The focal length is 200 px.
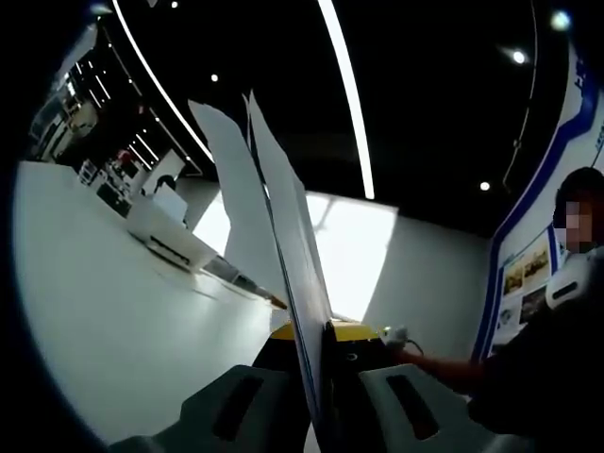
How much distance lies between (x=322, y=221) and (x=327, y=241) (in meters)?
0.374

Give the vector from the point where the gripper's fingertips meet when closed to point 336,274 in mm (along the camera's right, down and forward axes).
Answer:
(233, 597, 2523)

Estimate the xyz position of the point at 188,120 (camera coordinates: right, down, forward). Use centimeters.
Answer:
(-267.0, -215.7, 297.3)

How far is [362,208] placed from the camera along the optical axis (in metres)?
3.077

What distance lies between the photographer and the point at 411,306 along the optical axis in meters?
2.126

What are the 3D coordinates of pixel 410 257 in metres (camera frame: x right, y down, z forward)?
(1.215, 0.413, 2.460)

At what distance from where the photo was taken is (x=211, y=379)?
12.8 cm

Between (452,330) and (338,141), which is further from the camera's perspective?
(338,141)

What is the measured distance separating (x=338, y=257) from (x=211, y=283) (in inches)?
83.81

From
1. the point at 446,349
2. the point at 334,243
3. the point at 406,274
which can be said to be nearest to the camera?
the point at 446,349

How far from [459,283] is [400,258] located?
35.77 inches

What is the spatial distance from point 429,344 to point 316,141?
3.124 metres

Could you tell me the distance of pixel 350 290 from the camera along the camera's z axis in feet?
8.121

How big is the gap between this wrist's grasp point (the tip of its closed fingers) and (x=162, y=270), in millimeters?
526

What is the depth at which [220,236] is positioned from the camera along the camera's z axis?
3.665 m

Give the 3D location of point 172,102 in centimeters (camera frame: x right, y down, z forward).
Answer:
(-265.4, -223.4, 230.7)

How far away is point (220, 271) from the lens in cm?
165.0

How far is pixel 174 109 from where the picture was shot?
7.950 ft

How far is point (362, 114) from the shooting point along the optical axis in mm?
1698

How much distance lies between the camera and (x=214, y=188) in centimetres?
464.5

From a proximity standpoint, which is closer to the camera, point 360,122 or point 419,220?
point 360,122

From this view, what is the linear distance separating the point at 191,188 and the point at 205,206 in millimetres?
1521

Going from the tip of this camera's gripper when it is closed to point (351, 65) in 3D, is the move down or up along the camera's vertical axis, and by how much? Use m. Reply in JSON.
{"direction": "up", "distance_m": 1.414}

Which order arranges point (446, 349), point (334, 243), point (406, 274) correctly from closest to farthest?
1. point (446, 349)
2. point (406, 274)
3. point (334, 243)

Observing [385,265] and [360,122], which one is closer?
[360,122]

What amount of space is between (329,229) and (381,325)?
158.2 cm

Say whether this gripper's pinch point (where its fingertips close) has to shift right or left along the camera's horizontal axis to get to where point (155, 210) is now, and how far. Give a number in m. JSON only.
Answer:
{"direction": "left", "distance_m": 0.580}
